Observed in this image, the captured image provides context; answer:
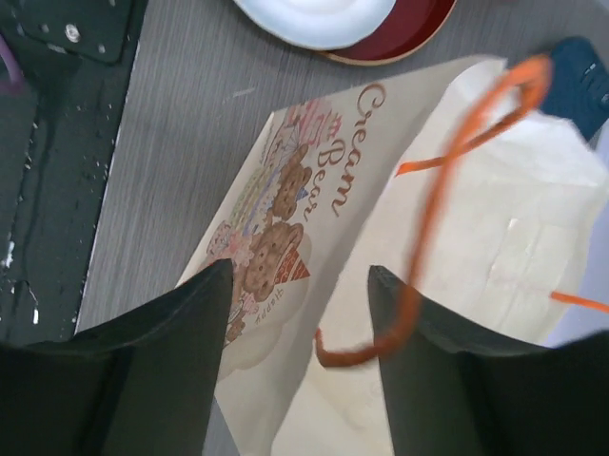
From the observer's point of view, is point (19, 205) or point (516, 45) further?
point (516, 45)

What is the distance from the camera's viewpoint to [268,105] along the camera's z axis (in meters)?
0.38

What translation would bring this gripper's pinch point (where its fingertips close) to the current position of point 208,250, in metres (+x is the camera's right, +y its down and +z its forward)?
(-0.091, 0.004, 0.212)

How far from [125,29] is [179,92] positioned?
6.5cm

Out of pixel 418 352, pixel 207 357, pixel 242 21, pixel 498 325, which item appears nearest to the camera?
pixel 418 352

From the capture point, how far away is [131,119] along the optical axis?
33.3cm

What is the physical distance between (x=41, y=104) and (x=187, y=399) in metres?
0.32

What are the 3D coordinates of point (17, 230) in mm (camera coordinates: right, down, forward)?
(-242, 2, 309)

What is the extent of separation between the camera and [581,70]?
1.750 ft

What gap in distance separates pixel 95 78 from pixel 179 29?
0.282 ft

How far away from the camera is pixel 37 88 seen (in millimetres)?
299

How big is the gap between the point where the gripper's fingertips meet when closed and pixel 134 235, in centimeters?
25.6

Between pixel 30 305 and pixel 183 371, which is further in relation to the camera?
pixel 30 305

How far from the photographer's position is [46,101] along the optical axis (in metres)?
0.30

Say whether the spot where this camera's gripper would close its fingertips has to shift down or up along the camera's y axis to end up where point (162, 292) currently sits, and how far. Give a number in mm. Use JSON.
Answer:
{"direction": "down", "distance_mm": 46}

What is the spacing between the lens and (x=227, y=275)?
0.14 m

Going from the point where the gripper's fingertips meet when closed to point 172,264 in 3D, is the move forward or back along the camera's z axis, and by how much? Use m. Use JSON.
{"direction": "forward", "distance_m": 0.219}

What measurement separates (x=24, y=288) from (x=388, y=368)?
338mm

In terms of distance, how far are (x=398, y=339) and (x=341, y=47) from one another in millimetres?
332

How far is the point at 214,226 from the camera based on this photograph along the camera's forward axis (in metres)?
0.37

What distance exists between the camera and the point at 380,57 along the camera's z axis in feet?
1.33

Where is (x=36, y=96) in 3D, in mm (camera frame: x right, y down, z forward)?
(-219, -107, 299)

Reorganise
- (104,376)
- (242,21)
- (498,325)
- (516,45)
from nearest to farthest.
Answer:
(104,376) → (498,325) → (242,21) → (516,45)

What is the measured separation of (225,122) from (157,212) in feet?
0.36

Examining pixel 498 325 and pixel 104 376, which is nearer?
pixel 104 376

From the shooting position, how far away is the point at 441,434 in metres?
0.07

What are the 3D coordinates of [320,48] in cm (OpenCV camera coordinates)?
(1.4, -17.0, 35.2)
